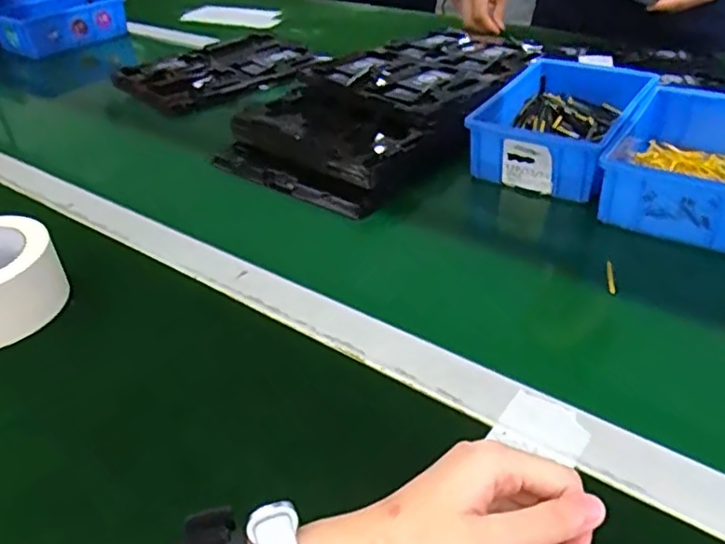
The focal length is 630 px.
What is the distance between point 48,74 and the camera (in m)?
1.115

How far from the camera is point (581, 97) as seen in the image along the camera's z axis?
2.481 ft

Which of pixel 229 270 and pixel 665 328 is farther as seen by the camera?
pixel 665 328

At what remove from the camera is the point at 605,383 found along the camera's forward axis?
747 millimetres

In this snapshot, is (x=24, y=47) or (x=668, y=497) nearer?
(x=668, y=497)

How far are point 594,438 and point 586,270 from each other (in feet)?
0.959

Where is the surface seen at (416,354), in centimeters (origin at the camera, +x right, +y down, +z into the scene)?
(3.7, 5.8, 44.2)

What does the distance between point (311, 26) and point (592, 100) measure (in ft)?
1.879

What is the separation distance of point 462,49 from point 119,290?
58.4cm

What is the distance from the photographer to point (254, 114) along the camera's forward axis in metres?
0.718

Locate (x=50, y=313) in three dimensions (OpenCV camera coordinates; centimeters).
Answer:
(-24.4, 3.2, 49.6)

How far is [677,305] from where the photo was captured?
2.036 ft

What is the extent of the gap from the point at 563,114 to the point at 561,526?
550 millimetres

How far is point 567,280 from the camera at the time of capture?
677 millimetres

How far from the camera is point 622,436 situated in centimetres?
37.8

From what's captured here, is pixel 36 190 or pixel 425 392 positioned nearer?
pixel 425 392

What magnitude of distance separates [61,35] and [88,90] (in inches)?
4.01

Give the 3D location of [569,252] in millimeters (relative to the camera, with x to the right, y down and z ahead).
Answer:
(207, -19, 632)

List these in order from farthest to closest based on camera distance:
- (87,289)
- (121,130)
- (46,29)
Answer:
(121,130) > (46,29) > (87,289)

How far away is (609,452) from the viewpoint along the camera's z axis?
368mm

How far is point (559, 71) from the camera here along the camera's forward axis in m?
0.760

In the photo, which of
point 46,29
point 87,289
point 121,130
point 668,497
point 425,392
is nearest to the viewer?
point 668,497

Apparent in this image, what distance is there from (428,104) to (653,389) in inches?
15.93
